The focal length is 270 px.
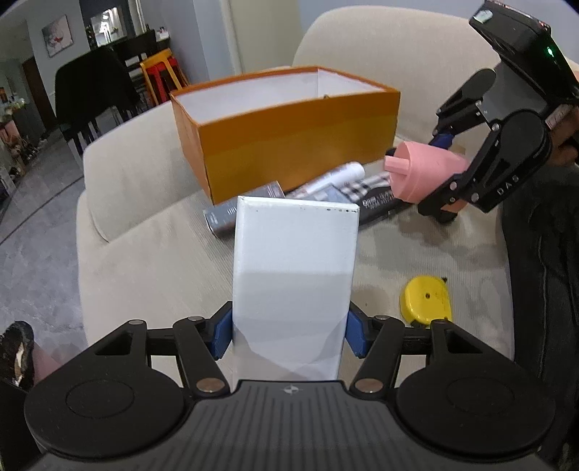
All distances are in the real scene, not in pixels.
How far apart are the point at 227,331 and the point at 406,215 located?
0.28 meters

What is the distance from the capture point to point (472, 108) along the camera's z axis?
0.615 feet

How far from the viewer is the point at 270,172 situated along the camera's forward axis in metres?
0.32

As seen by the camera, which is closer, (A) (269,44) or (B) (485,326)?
(B) (485,326)

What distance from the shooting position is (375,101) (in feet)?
1.08

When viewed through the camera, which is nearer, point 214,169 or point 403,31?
point 214,169

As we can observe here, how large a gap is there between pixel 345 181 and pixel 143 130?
42.5cm

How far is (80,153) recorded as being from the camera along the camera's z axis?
1939 millimetres

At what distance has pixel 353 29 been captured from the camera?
48.9 centimetres

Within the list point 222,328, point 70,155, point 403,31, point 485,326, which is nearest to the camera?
point 222,328

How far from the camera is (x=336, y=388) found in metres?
0.06

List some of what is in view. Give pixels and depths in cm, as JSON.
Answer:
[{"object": "yellow tape measure", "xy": [427, 299], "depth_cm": 22.9}, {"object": "tall white box", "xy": [295, 275], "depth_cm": 11.5}, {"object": "open orange box", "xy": [289, 137], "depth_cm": 30.1}]

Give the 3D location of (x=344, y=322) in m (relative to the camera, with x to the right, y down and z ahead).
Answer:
(0.023, 0.037, 0.119)

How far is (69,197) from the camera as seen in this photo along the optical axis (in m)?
1.35

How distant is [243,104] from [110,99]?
1914 millimetres

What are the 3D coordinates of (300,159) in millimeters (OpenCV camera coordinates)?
(9, -104, 331)

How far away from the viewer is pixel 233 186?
0.991 ft

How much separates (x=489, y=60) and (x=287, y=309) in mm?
529
